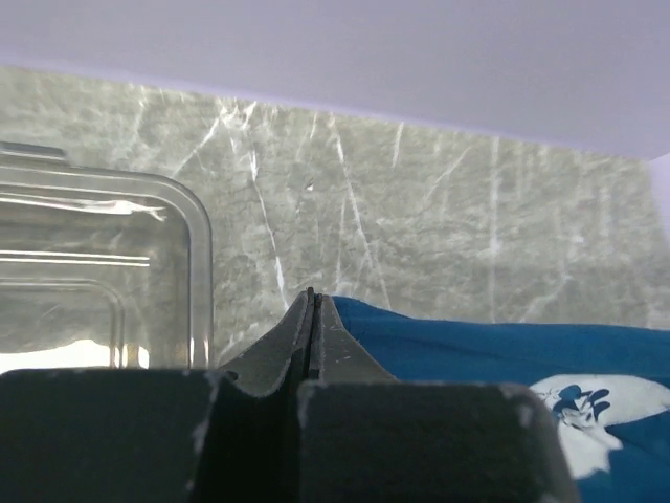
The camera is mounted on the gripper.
Prompt: Give me the depth of point column 415, row 99. In meters, please. No need to be exact.
Response: 0.46

Prompt: Let me know the depth of point column 477, row 248. In meters, please. No need to be exact.
Response: 0.49

Prompt: Which lies at a shorter distance from the camera: point column 464, row 195 or point column 282, row 233?
Response: point column 282, row 233

Prompt: Let me check the distance from point column 246, row 57 to point column 415, row 99. In meters, please. No need to be exact.
Response: 0.19

Prompt: depth of point column 498, row 314
In meters, please. No need to be exact.
Response: 0.48

Prompt: Can you see whether point column 246, row 57 or point column 21, row 231 is farther from the camera?
Response: point column 246, row 57

Prompt: Distance, point column 477, row 248 to point column 464, row 195 in meters? No need to be exact.
Response: 0.07

